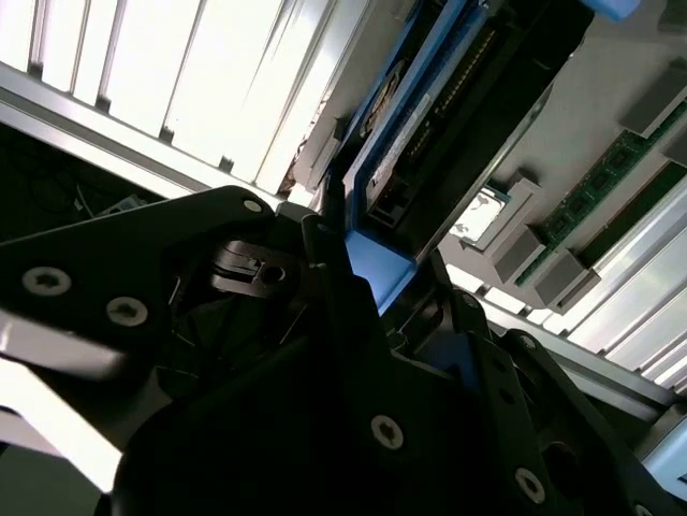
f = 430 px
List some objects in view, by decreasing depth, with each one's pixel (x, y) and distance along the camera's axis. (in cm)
square CPU chip: [487, 204]; 25.6 cm
green RAM module: [671, 174]; 24.6 cm
green RAM module: [629, 148]; 23.3 cm

